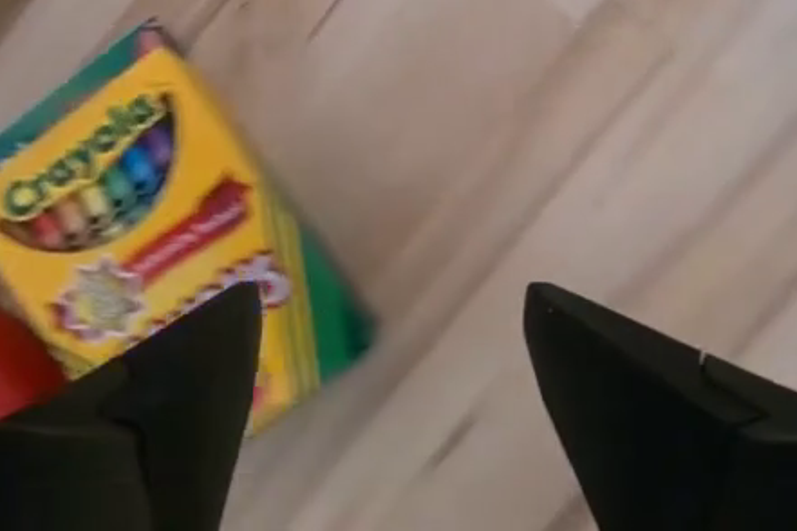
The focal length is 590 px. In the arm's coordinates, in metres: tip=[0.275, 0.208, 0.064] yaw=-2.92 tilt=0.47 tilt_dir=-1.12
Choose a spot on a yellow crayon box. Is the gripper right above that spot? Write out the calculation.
Yellow crayon box: pixel (152, 242)
Going straight down, the gripper lands at: (405, 299)
Error right in the picture ≈ -0.063 m
Error up in the picture ≈ 0.015 m
Picture right, in the arm's axes = (cos(yaw), sin(yaw)) = (cos(-2.92), sin(-2.92)) = (-0.976, -0.220)
Picture up, in the arm's axes = (-sin(yaw), cos(yaw)) = (0.220, -0.976)
Move = error right × picture right + error up × picture up = -0.063 × (-0.976, -0.220) + 0.015 × (0.220, -0.976) = (0.065, -0.001) m
New position = tip + move = (0.275, 0.208) + (0.065, -0.001) = (0.340, 0.207) m
Length of the move = √(0.065² + (-0.001)²) = 0.065 m
Lined up (within 0.02 m)? 0.065 ≥ 0.02, so no
